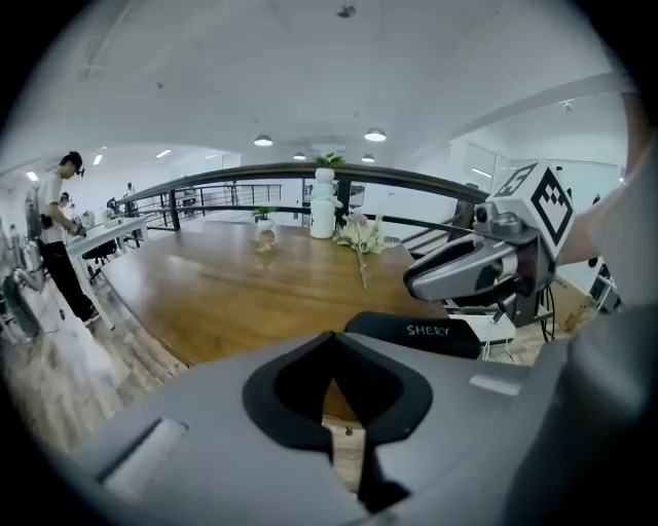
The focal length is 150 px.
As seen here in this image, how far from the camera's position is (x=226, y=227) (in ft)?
1.948

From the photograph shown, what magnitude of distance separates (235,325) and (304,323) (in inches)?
3.80

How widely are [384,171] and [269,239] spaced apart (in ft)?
1.832

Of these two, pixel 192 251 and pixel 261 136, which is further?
pixel 261 136

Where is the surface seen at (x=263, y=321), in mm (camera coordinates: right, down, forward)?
(-94, 84, 200)

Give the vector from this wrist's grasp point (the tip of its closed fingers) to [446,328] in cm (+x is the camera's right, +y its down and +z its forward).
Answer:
(11.5, 1.8, 2.5)

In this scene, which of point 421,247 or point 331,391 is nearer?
point 331,391

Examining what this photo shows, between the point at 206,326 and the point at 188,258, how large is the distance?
0.931 ft

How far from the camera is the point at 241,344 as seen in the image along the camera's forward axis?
0.529ft

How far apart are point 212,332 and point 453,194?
96.1 centimetres

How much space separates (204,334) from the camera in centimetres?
16.1

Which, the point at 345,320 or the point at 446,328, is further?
the point at 345,320

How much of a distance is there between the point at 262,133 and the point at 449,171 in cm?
495.4

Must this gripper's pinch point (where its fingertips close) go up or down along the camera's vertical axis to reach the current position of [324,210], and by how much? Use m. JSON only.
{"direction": "up", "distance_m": 0.217}

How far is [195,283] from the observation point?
25.3cm

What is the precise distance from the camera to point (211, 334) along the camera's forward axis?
6.48 inches

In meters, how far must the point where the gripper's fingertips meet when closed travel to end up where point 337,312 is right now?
0.120

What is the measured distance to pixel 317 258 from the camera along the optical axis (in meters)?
0.388

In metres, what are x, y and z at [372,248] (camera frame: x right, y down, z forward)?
(0.119, -0.037, 0.430)

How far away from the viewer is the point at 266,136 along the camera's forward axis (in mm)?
3084

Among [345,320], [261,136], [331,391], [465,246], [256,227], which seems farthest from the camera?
[261,136]

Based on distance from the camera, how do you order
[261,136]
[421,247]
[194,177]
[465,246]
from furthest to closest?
1. [261,136]
2. [421,247]
3. [194,177]
4. [465,246]

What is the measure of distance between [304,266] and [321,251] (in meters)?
0.099

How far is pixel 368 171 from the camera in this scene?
619mm

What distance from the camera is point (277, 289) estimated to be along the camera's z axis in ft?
0.873

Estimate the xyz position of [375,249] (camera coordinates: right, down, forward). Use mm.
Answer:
(130, -34, 435)

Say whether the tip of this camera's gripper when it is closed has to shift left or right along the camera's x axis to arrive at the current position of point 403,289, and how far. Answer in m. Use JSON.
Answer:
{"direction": "right", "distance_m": 0.136}
